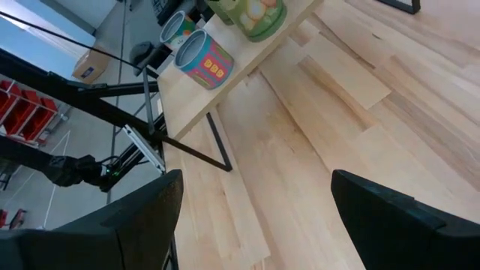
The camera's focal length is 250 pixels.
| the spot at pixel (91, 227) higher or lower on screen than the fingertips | lower |
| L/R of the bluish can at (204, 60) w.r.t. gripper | left |
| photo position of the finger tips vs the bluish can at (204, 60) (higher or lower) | lower |
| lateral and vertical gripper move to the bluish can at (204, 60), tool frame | left 2.2 in and up 1.5 in |
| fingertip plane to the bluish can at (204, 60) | 9.5 in |
